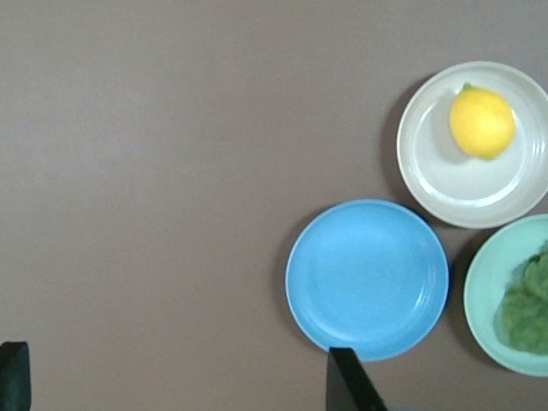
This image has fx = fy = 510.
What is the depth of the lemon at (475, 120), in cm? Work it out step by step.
True size ≈ 7.3 cm
Opposite edges: (450, 112), (514, 134)
Size in pixels = sqrt((514 - 450)^2 + (134 - 112)^2) = 68 px
Depth = focal length * true size / size in pixels = 510 * 7.3 / 68 = 54.8 cm
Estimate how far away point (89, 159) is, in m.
0.638
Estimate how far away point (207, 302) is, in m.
0.643
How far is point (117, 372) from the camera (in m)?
0.651
